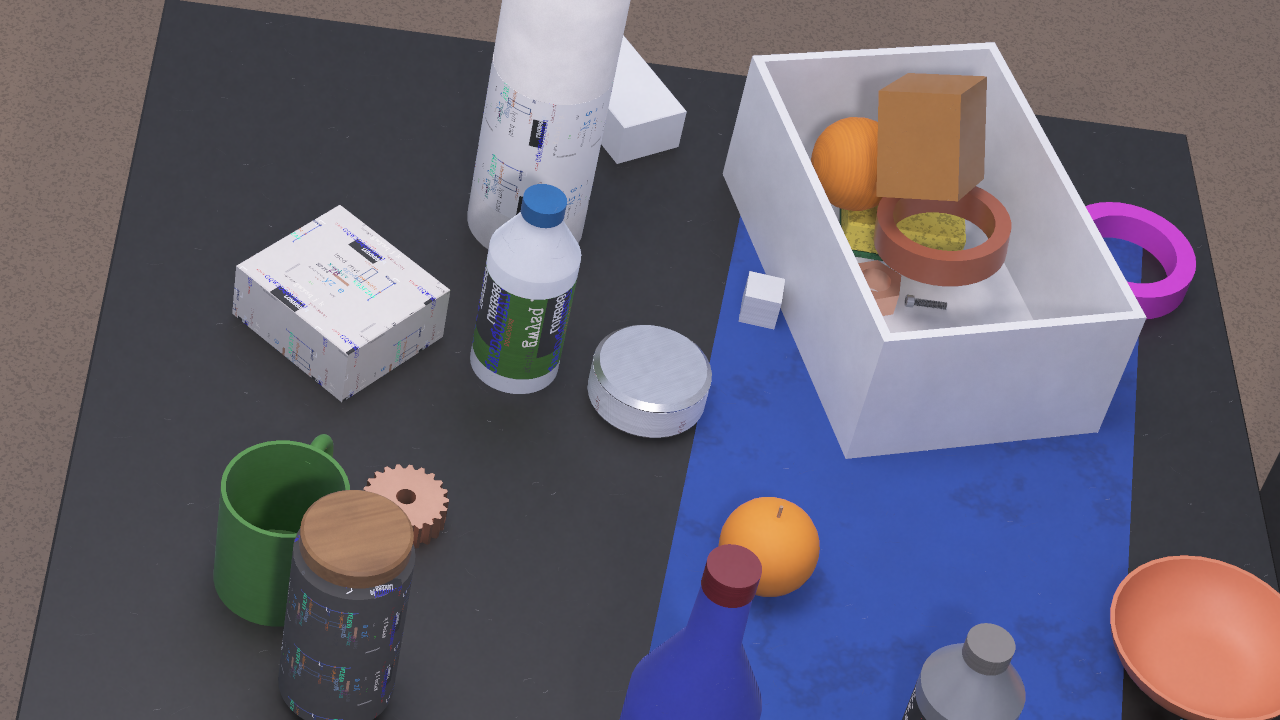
the bowl at (1200, 638) z-depth = 6.1 feet.
distance camera to the box at (340, 302) = 6.2 feet.
proximity winner pixel (233, 586) vs pixel (115, 88) = Pixel (233, 586).
the block at (931, 136) camera range = 6.3 feet.
